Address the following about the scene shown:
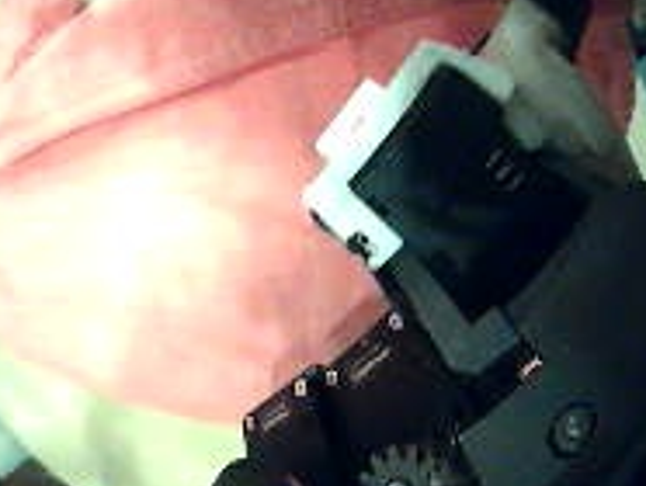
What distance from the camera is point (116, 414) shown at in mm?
134

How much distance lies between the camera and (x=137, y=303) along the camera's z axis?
0.391 ft

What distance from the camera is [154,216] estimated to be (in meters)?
0.11

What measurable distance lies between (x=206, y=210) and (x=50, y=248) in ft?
0.39

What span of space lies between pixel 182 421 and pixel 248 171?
16.1 centimetres

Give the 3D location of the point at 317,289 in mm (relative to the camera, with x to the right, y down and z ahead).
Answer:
(-2, 22, 124)

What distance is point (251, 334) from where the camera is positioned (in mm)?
126

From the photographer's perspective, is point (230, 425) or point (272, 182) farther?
point (230, 425)

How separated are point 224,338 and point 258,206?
0.07m

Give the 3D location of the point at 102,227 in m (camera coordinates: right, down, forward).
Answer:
(-0.119, -0.006, 0.109)

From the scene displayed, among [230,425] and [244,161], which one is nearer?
[244,161]

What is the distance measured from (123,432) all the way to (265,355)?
148 mm

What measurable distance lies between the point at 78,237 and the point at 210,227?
0.09m

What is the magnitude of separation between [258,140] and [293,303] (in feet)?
0.26

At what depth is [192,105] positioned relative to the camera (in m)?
0.10

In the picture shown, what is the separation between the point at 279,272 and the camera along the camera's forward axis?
0.398ft

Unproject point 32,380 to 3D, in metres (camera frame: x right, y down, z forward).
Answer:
(-0.254, 0.148, 0.129)

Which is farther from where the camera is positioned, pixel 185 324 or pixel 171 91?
pixel 185 324

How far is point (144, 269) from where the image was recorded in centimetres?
11.6

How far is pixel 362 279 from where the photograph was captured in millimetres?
124

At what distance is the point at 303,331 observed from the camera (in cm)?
12.7
